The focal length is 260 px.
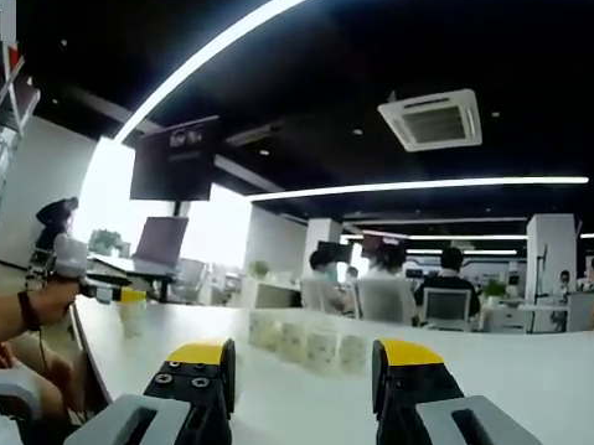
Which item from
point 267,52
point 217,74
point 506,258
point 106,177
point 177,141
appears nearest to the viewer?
point 177,141

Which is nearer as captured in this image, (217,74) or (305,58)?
(305,58)

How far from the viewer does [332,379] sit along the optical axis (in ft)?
1.39

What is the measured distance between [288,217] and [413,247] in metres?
3.15

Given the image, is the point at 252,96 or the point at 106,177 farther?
the point at 106,177

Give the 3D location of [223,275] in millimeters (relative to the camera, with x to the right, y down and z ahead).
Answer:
(-1348, 982, 4663)

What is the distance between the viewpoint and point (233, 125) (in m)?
3.74

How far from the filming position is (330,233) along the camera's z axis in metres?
6.04

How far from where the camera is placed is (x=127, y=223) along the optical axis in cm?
414.5

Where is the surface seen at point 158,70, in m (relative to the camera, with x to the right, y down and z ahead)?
(-1.715, -1.876, 2.512)

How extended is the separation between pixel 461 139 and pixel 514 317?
1965mm

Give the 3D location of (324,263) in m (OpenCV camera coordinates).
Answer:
(0.266, 0.399, 2.543)

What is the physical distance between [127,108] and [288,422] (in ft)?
15.02

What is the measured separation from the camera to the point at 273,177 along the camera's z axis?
5.34 meters

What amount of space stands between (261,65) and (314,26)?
810mm

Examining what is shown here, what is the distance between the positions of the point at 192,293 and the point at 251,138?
2.43m

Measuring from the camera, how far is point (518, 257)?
4.38m

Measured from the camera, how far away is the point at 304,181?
521.9 centimetres

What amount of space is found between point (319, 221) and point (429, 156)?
135.81 inches

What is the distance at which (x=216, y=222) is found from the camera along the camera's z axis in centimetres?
542.0

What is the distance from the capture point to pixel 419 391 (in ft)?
0.22

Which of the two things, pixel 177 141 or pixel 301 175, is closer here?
pixel 177 141

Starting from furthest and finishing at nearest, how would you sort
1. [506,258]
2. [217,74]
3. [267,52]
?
1. [506,258]
2. [217,74]
3. [267,52]
